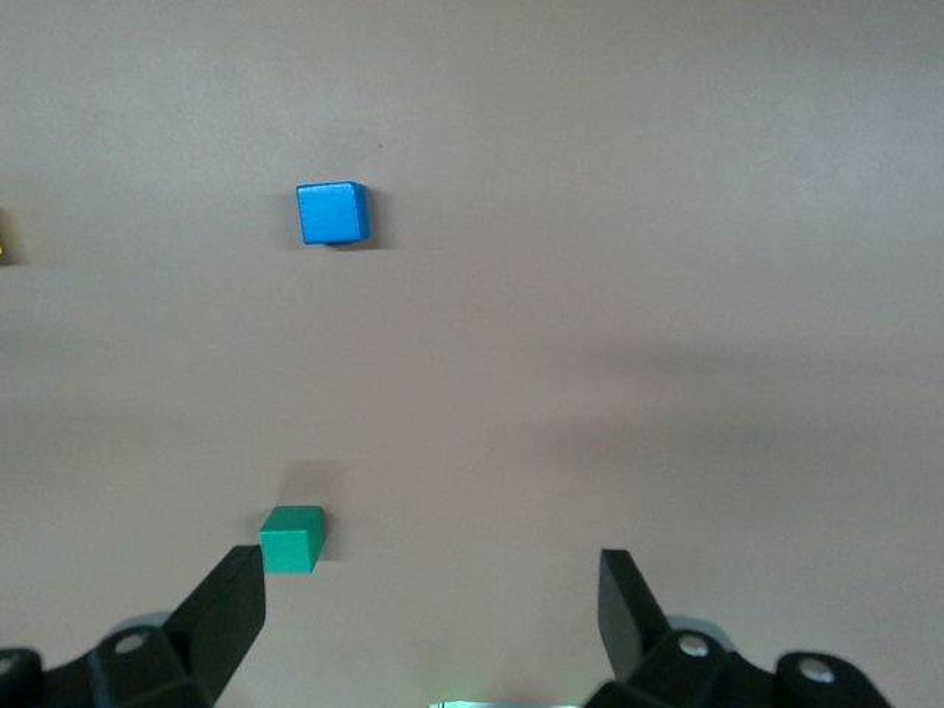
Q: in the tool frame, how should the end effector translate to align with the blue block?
Roughly 0.108 m left and 0.143 m up.

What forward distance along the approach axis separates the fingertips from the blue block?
About 0.342 m, forward only.

